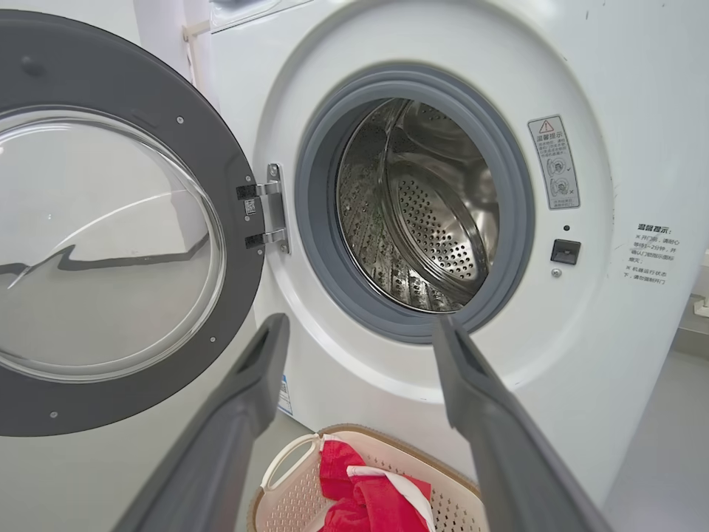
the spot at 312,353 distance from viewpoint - 60.1 centimeters
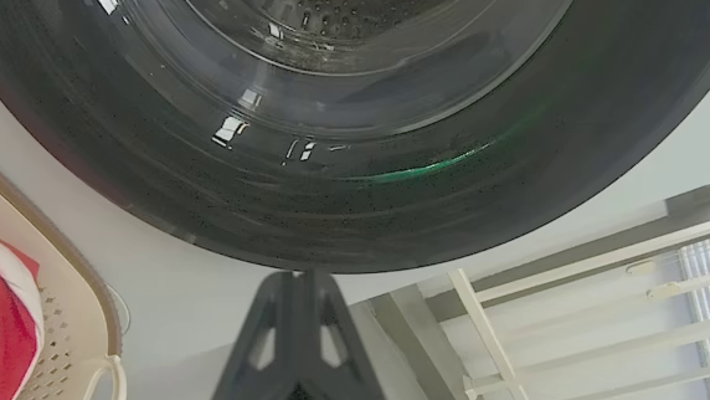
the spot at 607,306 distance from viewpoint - 171.2 centimeters
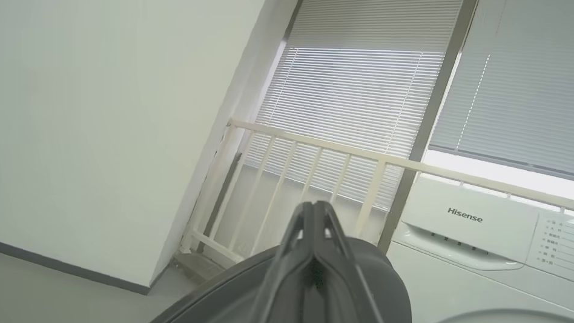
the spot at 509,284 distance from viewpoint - 38.8 centimeters
